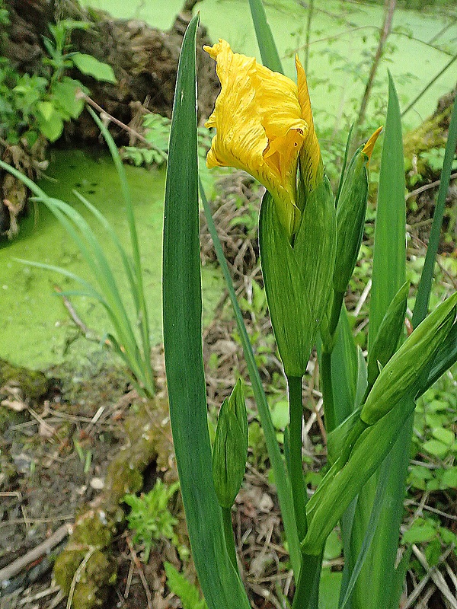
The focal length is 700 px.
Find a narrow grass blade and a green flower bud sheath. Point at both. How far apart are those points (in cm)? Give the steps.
Narrow grass blade: pixel (261, 404), depth ~ 37.1 cm
Green flower bud sheath: pixel (229, 460), depth ~ 31.8 cm
Offset in the image plane ~ 2.5 cm
Depth offset = 37.1 - 31.8 = 5.3 cm
Straight-line distance = sqrt(offset in the image plane**2 + depth offset**2) = sqrt(2.5**2 + 5.3**2) = 5.9 cm
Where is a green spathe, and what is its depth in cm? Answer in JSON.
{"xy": [298, 273], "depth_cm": 30.3}
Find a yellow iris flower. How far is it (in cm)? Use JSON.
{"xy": [264, 128], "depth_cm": 28.5}
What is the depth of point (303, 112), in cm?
29.2
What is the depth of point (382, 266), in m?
0.403
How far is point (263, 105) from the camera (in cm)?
28.3
